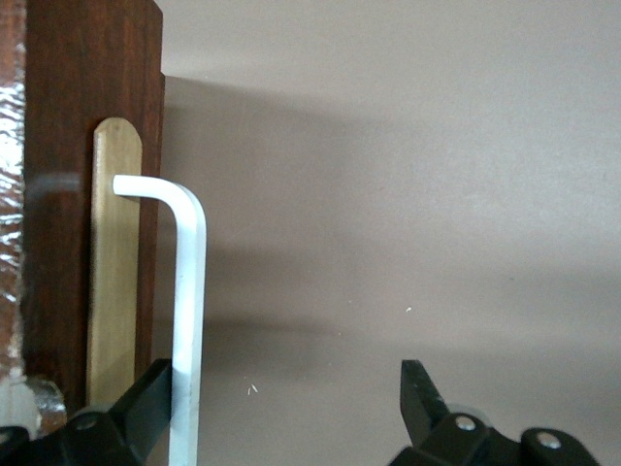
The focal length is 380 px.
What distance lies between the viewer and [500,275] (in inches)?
10.65

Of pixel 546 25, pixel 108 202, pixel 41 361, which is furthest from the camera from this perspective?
pixel 546 25

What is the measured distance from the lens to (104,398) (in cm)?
15.1

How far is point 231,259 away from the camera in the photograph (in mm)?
288

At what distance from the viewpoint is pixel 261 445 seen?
292 mm

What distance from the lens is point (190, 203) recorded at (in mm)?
139

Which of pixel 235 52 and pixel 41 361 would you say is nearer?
pixel 41 361

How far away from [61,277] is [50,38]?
0.080 meters

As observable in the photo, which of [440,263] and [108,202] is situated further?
[440,263]

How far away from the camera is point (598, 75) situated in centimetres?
26.0

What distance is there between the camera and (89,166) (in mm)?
144

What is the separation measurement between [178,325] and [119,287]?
0.127ft

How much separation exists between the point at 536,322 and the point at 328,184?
7.11 inches

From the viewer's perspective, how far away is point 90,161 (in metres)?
0.144

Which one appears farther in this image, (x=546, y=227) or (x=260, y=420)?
(x=260, y=420)

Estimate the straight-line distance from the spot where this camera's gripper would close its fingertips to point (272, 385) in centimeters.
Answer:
13.7

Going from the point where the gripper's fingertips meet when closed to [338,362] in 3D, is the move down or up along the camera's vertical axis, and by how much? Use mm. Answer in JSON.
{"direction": "down", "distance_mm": 32}

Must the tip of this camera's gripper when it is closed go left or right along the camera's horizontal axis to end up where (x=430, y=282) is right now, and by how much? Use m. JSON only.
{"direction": "right", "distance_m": 0.096}

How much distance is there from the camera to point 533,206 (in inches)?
10.50

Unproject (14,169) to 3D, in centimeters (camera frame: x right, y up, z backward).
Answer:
(-9.1, 2.1, -11.4)

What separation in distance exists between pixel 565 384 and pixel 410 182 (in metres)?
0.184

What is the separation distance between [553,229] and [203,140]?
265 mm

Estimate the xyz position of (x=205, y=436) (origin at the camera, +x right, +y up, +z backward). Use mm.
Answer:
(-86, -158, -296)

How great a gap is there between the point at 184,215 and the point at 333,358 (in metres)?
0.187

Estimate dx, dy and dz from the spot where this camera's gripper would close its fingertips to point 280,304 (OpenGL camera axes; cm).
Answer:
(-1.4, 1.1, -12.2)

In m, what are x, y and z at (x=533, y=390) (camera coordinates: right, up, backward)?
(0.160, -0.112, -0.271)

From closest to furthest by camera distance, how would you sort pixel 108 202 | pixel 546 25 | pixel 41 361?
pixel 41 361 → pixel 108 202 → pixel 546 25
